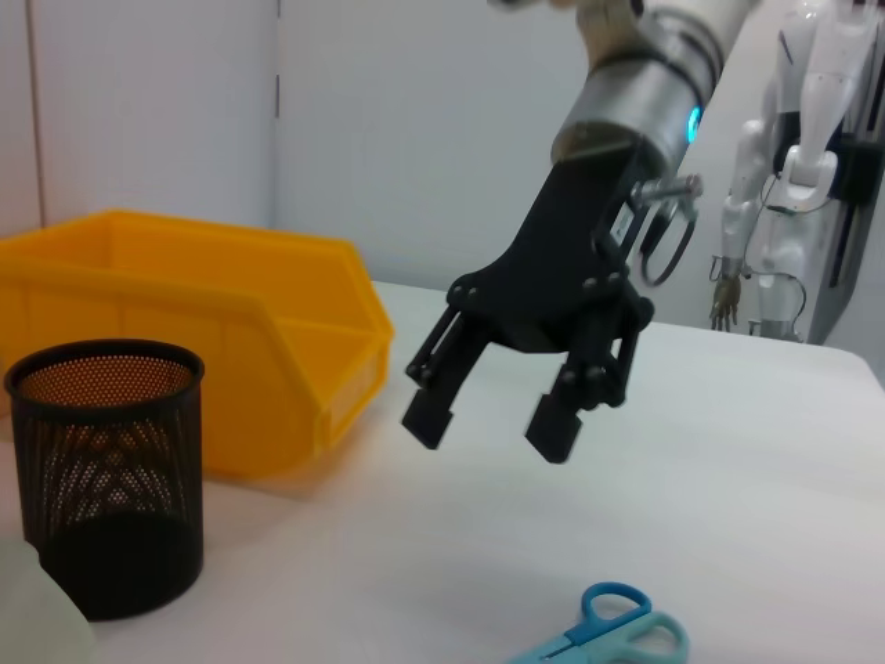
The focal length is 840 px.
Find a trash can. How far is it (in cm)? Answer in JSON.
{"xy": [105, 411], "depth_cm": 34.3}
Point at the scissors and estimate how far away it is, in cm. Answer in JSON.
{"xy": [598, 642], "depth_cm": 37.5}
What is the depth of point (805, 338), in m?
2.077
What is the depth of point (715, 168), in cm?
261.1
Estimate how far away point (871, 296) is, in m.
1.977
